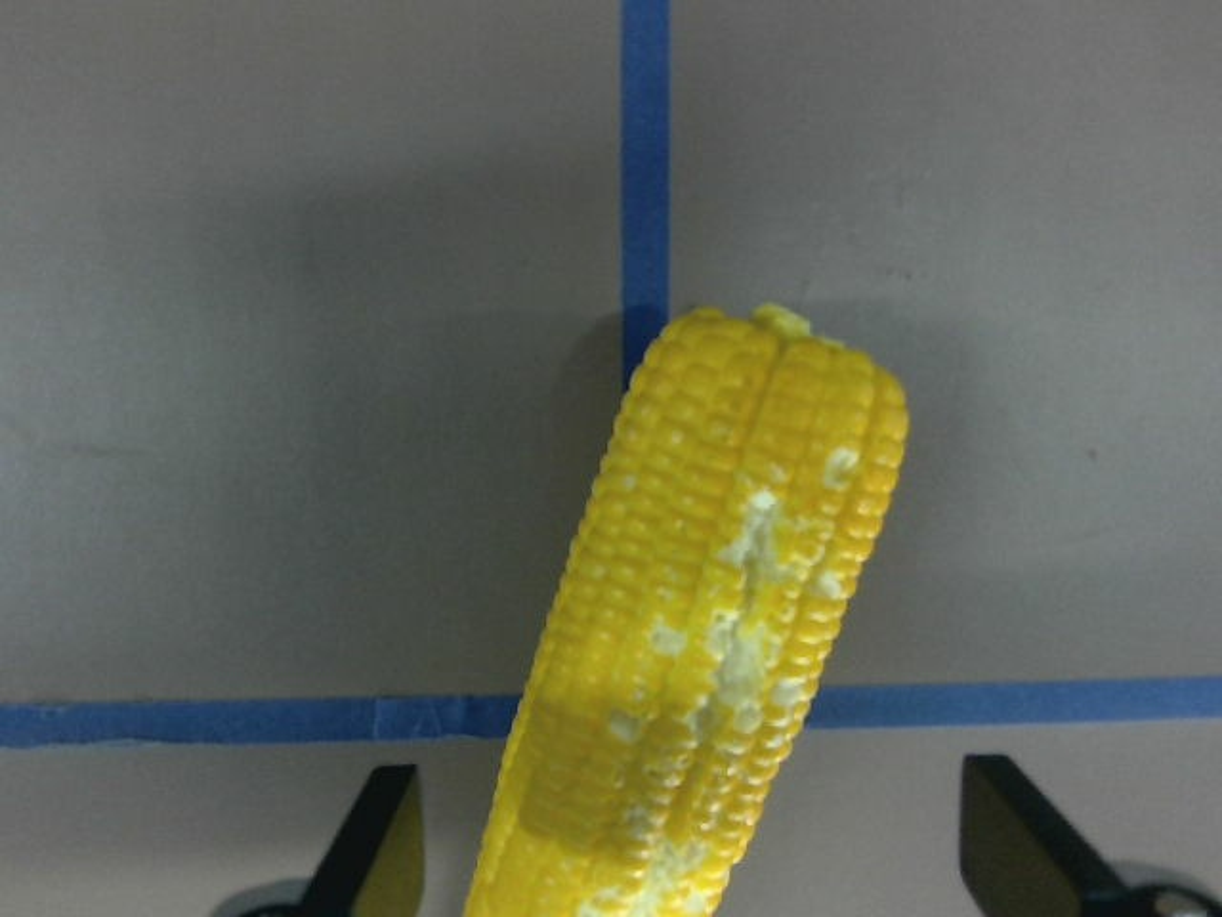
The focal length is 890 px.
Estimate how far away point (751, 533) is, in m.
0.144
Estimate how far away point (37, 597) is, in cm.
19.0
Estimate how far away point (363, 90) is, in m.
0.181
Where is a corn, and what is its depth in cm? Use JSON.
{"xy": [739, 497], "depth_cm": 14.4}
